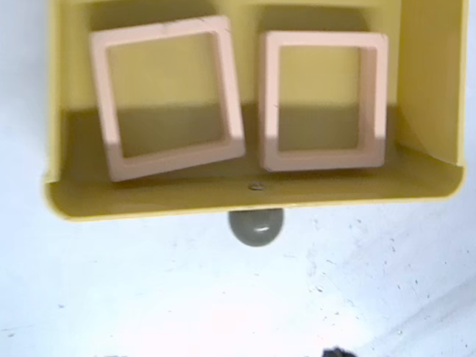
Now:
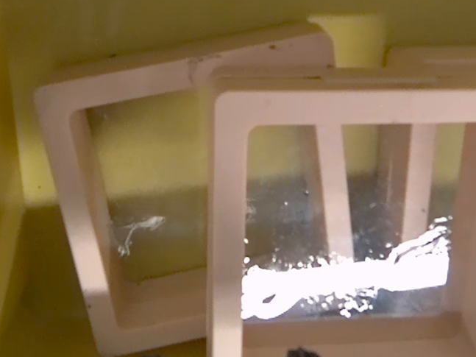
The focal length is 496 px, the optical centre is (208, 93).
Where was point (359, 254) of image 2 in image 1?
[243, 125]
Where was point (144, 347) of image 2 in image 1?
[138, 175]
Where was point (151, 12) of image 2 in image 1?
[140, 10]
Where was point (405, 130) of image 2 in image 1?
[262, 65]
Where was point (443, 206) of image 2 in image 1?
[284, 105]
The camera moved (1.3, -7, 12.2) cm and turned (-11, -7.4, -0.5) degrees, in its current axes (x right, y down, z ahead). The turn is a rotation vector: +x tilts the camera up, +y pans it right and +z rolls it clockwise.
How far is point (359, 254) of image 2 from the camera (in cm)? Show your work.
Match in image 1: (243, 125)
Lens distortion: small, but non-square pixels can throw off triangulation
Depth by eye ≈ 12.5 cm
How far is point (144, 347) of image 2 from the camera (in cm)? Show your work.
Match in image 1: (138, 175)
Lens distortion: small, but non-square pixels can throw off triangulation
Depth by eye ≈ 12.9 cm
